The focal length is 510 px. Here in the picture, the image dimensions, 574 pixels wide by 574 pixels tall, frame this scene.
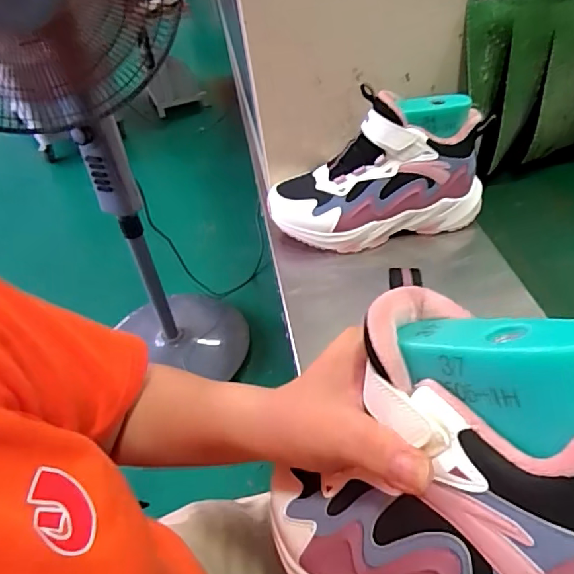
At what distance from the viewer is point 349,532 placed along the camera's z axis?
0.25 metres

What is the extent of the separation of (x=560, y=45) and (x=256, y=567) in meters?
0.63

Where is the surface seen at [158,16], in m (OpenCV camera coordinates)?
(-0.621, -1.314, 2.452)

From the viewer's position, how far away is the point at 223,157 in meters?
2.09

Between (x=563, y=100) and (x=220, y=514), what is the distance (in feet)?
1.99

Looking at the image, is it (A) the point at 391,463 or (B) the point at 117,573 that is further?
(B) the point at 117,573

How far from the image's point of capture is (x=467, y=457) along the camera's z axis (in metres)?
0.19

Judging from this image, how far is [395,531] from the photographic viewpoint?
0.744 feet

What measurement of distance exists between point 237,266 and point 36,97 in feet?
3.51

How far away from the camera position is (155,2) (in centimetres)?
240.2

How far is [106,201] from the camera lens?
3.602 ft

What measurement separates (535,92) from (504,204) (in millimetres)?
135

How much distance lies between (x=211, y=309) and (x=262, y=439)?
1340 mm

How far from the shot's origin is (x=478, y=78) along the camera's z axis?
21.08 inches

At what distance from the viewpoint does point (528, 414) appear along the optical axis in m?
0.18

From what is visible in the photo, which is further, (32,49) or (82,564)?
(32,49)

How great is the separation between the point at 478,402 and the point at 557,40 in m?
0.50

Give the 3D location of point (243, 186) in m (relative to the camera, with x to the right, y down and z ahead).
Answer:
(-0.170, -0.399, 2.013)

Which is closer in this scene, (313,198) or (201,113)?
(313,198)

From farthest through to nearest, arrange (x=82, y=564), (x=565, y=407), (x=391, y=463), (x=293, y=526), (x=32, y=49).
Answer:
(x=32, y=49) > (x=293, y=526) > (x=82, y=564) > (x=391, y=463) > (x=565, y=407)

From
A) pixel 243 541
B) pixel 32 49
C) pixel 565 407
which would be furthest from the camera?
pixel 32 49

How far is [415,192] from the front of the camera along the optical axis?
526 millimetres

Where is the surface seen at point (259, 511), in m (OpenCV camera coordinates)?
(-0.030, 0.255, 0.586)
